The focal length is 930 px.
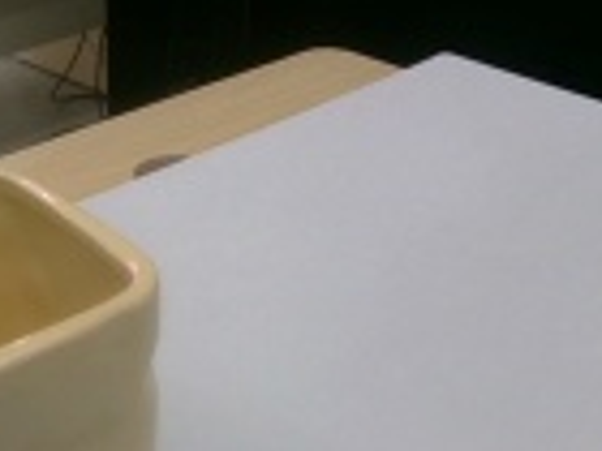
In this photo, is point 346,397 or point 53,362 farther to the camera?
point 346,397

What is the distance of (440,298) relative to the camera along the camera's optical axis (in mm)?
423

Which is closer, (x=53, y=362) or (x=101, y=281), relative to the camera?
(x=53, y=362)

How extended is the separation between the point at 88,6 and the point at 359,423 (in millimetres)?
1708

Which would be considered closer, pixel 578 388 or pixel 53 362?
pixel 53 362

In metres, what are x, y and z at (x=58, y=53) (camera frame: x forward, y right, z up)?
(2.064, -0.551, 0.392)

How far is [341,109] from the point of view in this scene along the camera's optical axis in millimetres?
591

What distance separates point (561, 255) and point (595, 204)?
0.063 metres

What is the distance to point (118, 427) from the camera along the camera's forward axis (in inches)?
8.48

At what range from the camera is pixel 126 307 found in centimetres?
20.1

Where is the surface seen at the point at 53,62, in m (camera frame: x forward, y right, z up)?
(2.072, -0.563, 0.374)

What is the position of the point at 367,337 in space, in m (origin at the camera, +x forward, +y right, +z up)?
(0.391, 0.025, -0.046)

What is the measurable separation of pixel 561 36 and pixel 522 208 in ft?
2.492

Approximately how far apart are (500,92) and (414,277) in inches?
9.70

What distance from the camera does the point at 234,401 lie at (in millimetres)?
344

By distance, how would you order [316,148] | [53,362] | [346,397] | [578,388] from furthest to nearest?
[316,148] > [578,388] > [346,397] > [53,362]

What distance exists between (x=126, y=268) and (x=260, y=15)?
1.391m

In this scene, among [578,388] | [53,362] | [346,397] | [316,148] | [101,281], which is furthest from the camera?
[316,148]

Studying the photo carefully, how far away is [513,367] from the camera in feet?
1.268

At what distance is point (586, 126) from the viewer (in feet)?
1.976

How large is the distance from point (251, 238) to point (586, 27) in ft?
2.768

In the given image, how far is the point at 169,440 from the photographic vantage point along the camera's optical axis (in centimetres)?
32.2

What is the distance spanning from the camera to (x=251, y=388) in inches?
13.84
